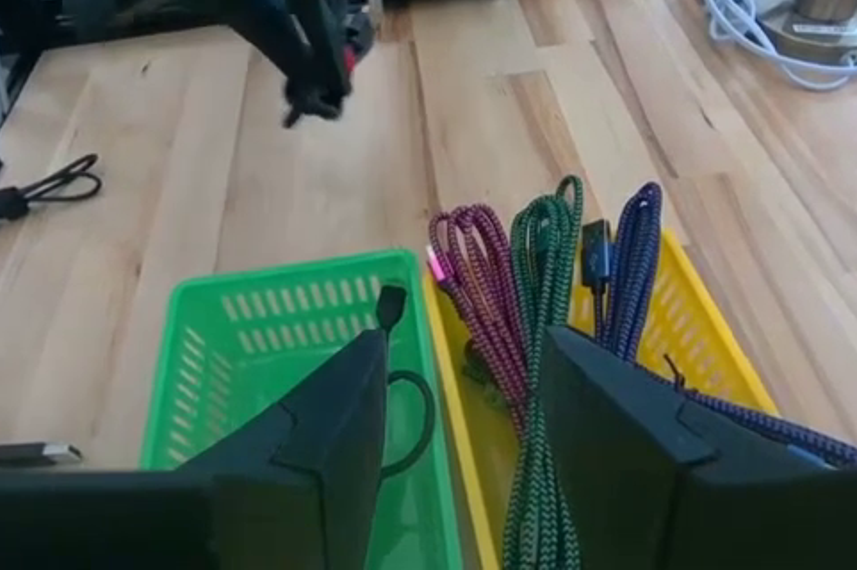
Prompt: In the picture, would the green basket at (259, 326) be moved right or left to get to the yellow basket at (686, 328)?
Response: right

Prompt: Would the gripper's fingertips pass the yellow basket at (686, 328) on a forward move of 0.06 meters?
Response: No.

